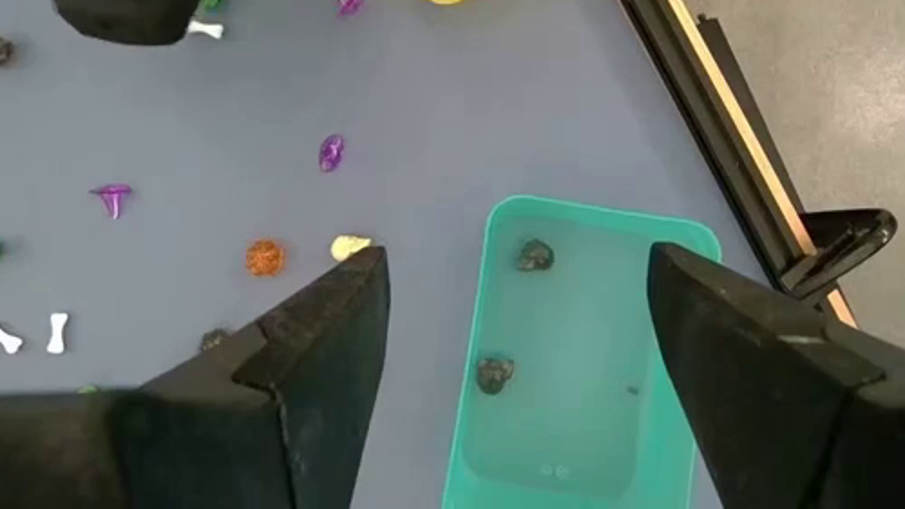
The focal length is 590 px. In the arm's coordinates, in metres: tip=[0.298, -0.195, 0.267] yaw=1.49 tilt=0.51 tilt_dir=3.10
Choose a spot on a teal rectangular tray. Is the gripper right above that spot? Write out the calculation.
Teal rectangular tray: at (574, 442)
Spot straight below the gripper: (488, 275)
Gap right in the image ~ 0.055 m
Gap up in the image ~ -0.104 m
Image right, in the arm's axes = (cos(yaw), sin(yaw)) = (cos(1.49), sin(1.49)) = (0.081, 0.997)
Image up, in the arm's axes = (-sin(yaw), cos(yaw)) = (-0.997, 0.081)
Move = gap right * image right + gap up * image up = 0.055 * (0.081, 0.997) + (-0.104) * (-0.997, 0.081) = (0.108, 0.046) m
New position = tip + move = (0.298, -0.195) + (0.108, 0.046) = (0.406, -0.149) m
Length of the move = sqrt(0.108**2 + 0.046**2) = 0.117 m
Lined up (within 0.02 m)? 0.117 >= 0.02, so no
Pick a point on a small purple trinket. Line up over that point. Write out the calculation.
Small purple trinket: at (332, 145)
Spot straight below the gripper: (488, 275)
Gap right in the image ~ -0.101 m
Gap up in the image ~ 0.082 m
Image right, in the arm's axes = (cos(yaw), sin(yaw)) = (cos(1.49), sin(1.49)) = (0.081, 0.997)
Image up, in the arm's axes = (-sin(yaw), cos(yaw)) = (-0.997, 0.081)
Move = gap right * image right + gap up * image up = -0.101 * (0.081, 0.997) + 0.082 * (-0.997, 0.081) = (-0.090, -0.094) m
New position = tip + move = (0.298, -0.195) + (-0.090, -0.094) = (0.208, -0.289) m
Length of the move = sqrt((-0.090)**2 + (-0.094)**2) = 0.130 m
Lined up to begin with (within 0.02 m)? 0.130 >= 0.02, so no
